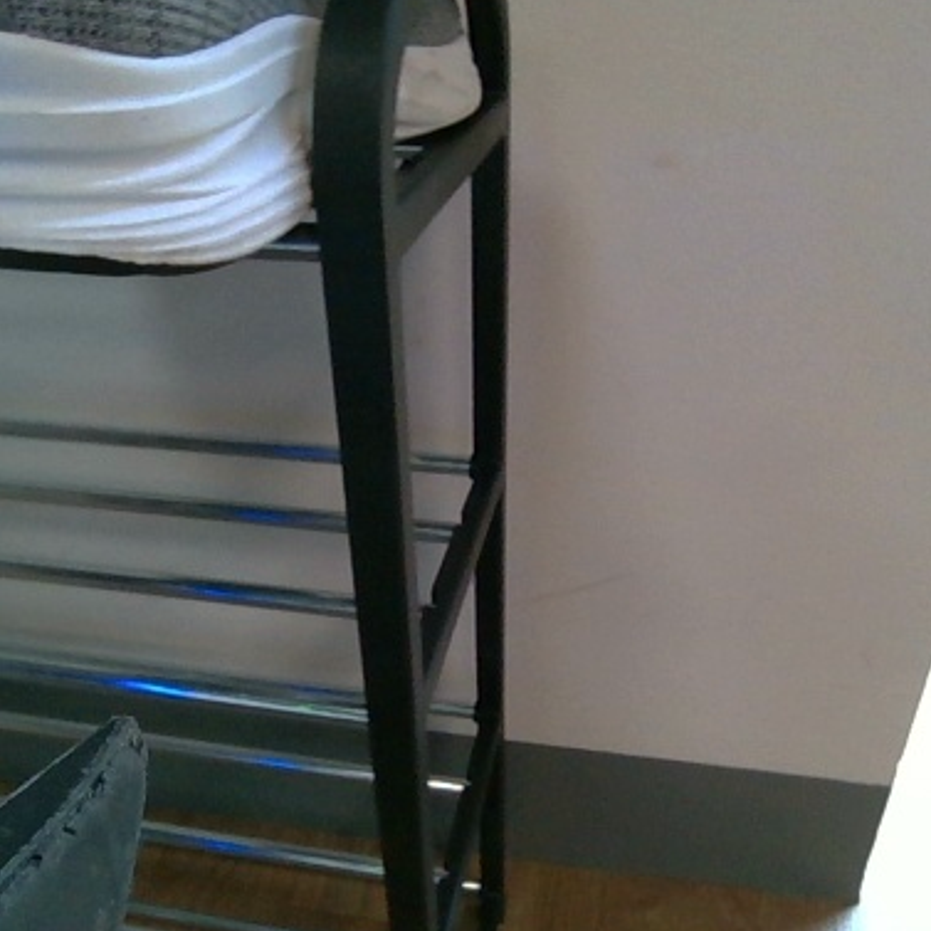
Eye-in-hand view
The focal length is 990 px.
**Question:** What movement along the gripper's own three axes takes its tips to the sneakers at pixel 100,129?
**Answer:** Left by 3.5 inches, up by 1.6 inches, forward by 5.9 inches.

